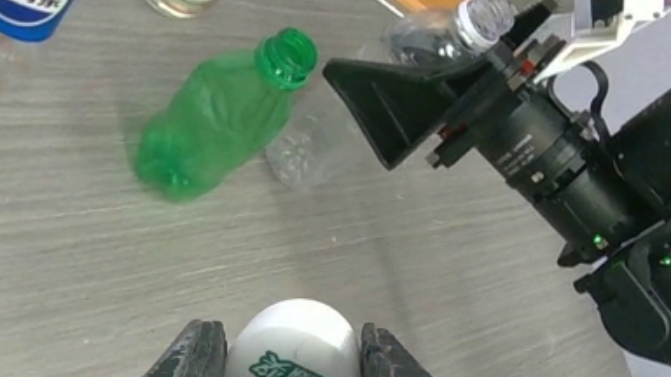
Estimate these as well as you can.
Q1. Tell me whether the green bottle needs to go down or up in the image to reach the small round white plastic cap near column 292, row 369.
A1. Down.

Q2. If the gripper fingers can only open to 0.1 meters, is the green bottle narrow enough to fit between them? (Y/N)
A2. Y.

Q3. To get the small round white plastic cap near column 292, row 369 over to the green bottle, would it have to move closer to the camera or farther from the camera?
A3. Farther.

